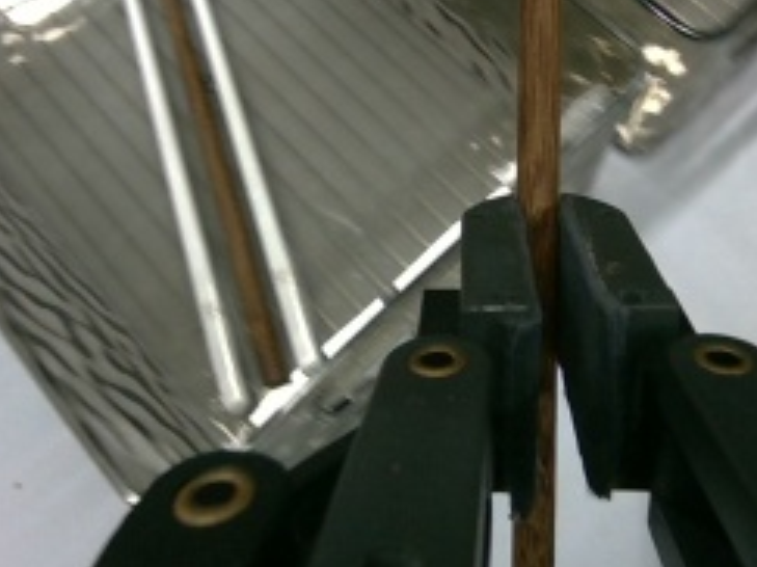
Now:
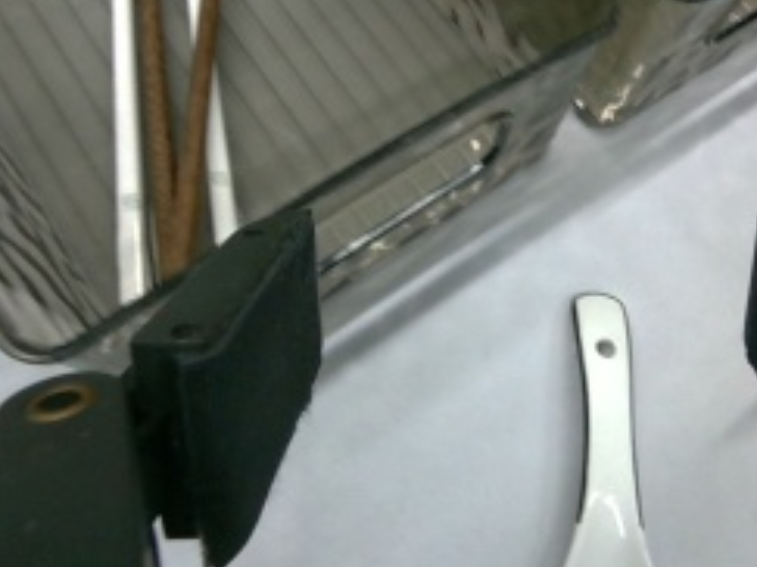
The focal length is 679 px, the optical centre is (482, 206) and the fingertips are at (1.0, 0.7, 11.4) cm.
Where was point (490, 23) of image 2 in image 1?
[513, 72]
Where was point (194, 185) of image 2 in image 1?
[261, 287]
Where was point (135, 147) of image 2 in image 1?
[204, 256]
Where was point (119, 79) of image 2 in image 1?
[175, 191]
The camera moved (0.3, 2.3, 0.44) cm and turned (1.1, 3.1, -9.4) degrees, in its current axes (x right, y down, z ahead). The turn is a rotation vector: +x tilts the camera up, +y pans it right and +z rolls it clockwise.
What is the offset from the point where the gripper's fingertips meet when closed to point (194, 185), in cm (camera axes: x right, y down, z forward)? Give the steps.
Match in image 1: (261, 287)
Lens distortion: small
With the camera's turn undone = (261, 287) rotated by (-1.1, -3.1, 9.4) degrees = (208, 261)
Shift in y = 261 - 185 = 76 px
Pixels from centre = 261 - 206 = 55 px
Depth = (focal length · move down - pixels from centre · move ahead) / shift = (679 · 2.3 - 55 · 0.44) / 76 = (1561.7 - 24.2) / 76 = 1537.5 / 76 = 20.2 cm
Right of the camera = (x - centre x) · depth / focal length = (194 - 482) · 20.2 / 679 = -8.6 cm
Down from the camera = (y - centre y) · depth / focal length = (185 - 206) · 20.2 / 679 = -0.6 cm
From the fingertips = (right, down, depth) - fingertips = (-8.6, -0.6, 20.2) - (1.0, 0.7, 11.4) = (-9.6, -1.3, 8.8) cm
Would the fingertips close on that exact spot? no
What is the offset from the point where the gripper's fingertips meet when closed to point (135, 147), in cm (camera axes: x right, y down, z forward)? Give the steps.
Match in image 1: (204, 256)
Lens distortion: small
With the camera's turn undone = (204, 256) rotated by (-1.1, -3.1, 9.4) degrees = (154, 220)
Shift in y = 220 - 147 = 73 px
Pixels from centre = 220 - 206 = 14 px
Depth = (focal length · move down - pixels from centre · move ahead) / shift = (679 · 2.3 - 14 · 0.44) / 73 = (1561.7 - 6.16) / 73 = 1555.54 / 73 = 21.3 cm
Right of the camera = (x - centre x) · depth / focal length = (135 - 482) · 21.3 / 679 = -10.9 cm
Down from the camera = (y - centre y) · depth / focal length = (147 - 206) · 21.3 / 679 = -1.9 cm
From the fingertips = (right, down, depth) - fingertips = (-10.9, -1.9, 21.3) - (1.0, 0.7, 11.4) = (-11.9, -2.6, 9.9) cm
Would the fingertips close on that exact spot? no
